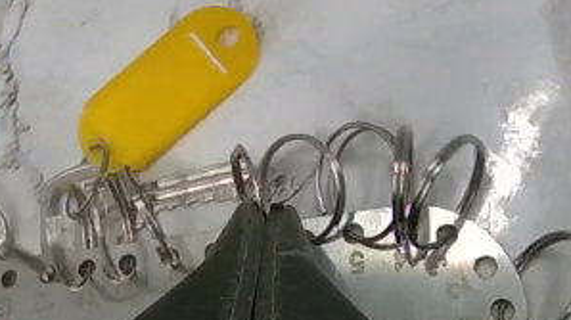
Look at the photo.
Determine the length of the yellow key. Report lengths in centimeters.
=> Maybe 4.9 cm.
